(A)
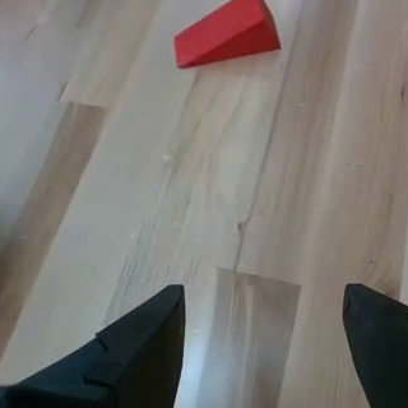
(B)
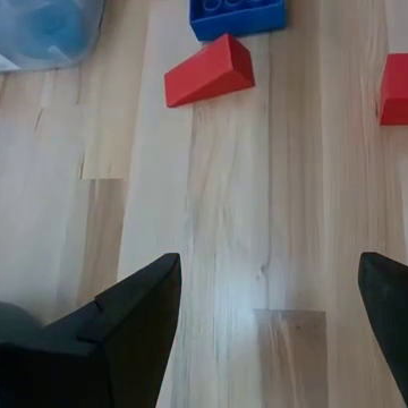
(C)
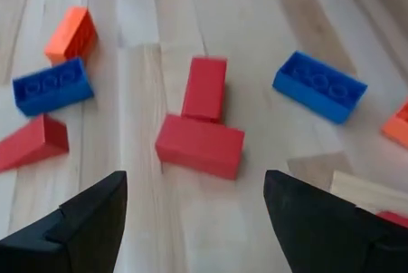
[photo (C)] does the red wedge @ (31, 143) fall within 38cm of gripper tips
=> Yes
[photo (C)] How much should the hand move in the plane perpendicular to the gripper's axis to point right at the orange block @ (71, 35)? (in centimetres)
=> 10.1cm to the left / 5.0cm up
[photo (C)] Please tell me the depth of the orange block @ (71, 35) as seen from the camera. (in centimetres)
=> 27.4cm
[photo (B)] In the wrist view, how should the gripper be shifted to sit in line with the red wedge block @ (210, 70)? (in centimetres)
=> 2.7cm to the left / 5.8cm up
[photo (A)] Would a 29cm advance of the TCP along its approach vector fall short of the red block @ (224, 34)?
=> No
